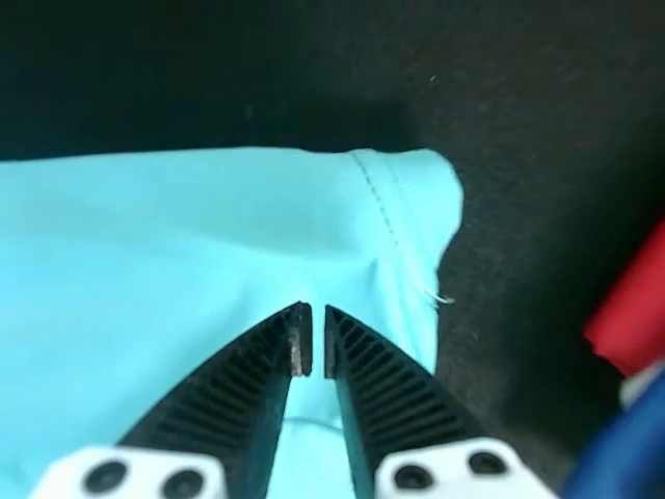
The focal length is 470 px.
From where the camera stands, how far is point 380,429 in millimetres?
88

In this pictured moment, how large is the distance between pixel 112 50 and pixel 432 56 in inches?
4.13

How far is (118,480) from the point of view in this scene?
0.239 feet

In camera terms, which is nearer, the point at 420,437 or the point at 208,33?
the point at 420,437

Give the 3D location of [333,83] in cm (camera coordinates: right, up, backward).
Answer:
(-0.5, 5.6, -15.8)

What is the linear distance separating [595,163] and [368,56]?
8.9 cm

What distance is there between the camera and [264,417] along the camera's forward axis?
95 millimetres

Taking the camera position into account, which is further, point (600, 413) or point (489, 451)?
point (600, 413)

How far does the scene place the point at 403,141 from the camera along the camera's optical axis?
16.3 centimetres

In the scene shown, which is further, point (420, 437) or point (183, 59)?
point (183, 59)

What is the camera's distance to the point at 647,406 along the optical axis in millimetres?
138

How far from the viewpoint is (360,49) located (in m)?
0.156

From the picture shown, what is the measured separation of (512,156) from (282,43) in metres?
0.088

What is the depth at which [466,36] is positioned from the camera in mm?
156

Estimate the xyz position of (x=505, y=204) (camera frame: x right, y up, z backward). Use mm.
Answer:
(56, 16, -169)

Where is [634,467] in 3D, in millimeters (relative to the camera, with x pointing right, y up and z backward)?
(83, -63, -136)

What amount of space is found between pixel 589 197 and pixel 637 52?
0.051m

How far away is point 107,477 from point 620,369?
15.7 centimetres

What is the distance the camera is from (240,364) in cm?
10.5

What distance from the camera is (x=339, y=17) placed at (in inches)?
6.03

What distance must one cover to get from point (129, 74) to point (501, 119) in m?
0.126
